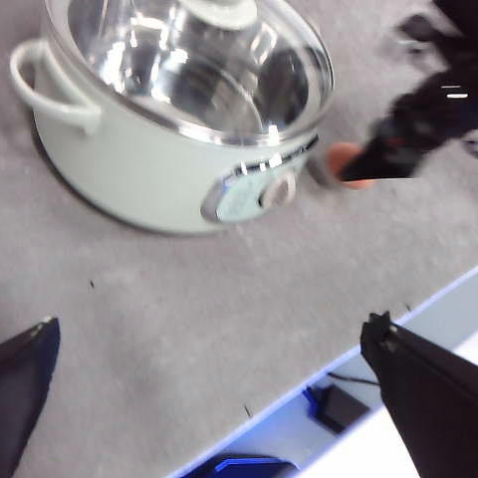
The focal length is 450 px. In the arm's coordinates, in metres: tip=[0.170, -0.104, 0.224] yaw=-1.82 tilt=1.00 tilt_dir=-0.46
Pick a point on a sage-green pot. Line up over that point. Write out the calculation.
Sage-green pot: at (125, 169)
Where the gripper would land: (112, 459)
Gap right in the image ≈ -0.025 m, after correcting for the viewing angle (in raw pixels, the point is right of the landing spot)
Gap up in the image ≈ 0.177 m
Image right, in the arm's axes = (cos(yaw), sin(yaw)) = (cos(-1.82), sin(-1.82)) = (-0.247, -0.969)
Image up, in the arm's axes = (-sin(yaw), cos(yaw)) = (0.969, -0.247)
Move = gap right × image right + gap up × image up = -0.025 × (-0.247, -0.969) + 0.177 × (0.969, -0.247) = (0.178, -0.019) m
Goal = tip + move = (0.170, -0.104) + (0.178, -0.019) = (0.348, -0.123) m
Length of the move = √(0.178² + (-0.019)²) = 0.179 m
Already lined up (within 0.02 m)? 0.179 ≥ 0.02, so no
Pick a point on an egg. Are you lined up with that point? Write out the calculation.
Egg: at (345, 161)
Where the gripper would land: (112, 459)
Gap right in the image ≈ 0.206 m
Gap up in the image ≈ 0.294 m
Image right, in the arm's axes = (cos(yaw), sin(yaw)) = (cos(-1.82), sin(-1.82)) = (-0.247, -0.969)
Image up, in the arm's axes = (-sin(yaw), cos(yaw)) = (0.969, -0.247)
Move = gap right × image right + gap up × image up = 0.206 × (-0.247, -0.969) + 0.294 × (0.969, -0.247) = (0.234, -0.272) m
Goal = tip + move = (0.170, -0.104) + (0.234, -0.272) = (0.404, -0.376) m
Length of the move = √(0.234² + (-0.272)²) = 0.359 m
Lined up (within 0.02 m)? 0.359 ≥ 0.02, so no
